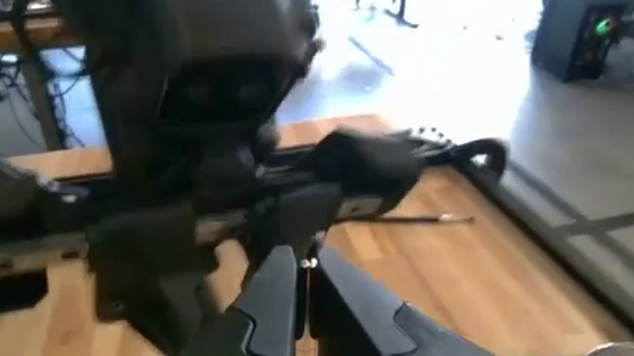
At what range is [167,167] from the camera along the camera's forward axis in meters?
0.164

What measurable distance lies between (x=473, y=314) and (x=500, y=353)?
0.042 meters

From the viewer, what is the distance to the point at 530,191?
210.1 centimetres

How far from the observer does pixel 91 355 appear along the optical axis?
363 mm

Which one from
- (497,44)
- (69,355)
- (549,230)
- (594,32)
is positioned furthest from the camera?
(497,44)

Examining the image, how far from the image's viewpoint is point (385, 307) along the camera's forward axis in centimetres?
7.4

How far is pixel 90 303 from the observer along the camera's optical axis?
41.0 cm

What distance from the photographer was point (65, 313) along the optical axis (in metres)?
0.399

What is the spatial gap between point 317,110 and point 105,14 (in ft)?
8.708

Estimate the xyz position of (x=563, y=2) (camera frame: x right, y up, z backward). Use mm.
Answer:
(1564, 1126, -3124)

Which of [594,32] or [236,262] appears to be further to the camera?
[594,32]

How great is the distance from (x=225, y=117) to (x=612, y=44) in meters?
3.579

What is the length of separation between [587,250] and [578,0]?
6.304 feet

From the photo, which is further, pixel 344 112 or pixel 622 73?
pixel 622 73

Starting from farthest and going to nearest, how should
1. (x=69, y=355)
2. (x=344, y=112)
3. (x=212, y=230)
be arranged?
(x=344, y=112) → (x=69, y=355) → (x=212, y=230)

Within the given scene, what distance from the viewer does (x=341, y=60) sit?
3509mm

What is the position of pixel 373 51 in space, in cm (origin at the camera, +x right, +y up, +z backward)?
(43.3, 99.5, -368.1)

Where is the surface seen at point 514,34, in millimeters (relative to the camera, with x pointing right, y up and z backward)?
(1566, 1152, -3873)

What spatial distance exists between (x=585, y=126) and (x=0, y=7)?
2.773 meters

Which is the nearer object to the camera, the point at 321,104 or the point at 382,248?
the point at 382,248

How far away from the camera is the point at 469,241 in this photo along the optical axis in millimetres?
504

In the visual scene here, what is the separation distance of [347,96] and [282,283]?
9.621 ft

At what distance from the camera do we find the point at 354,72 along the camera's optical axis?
331.3 cm
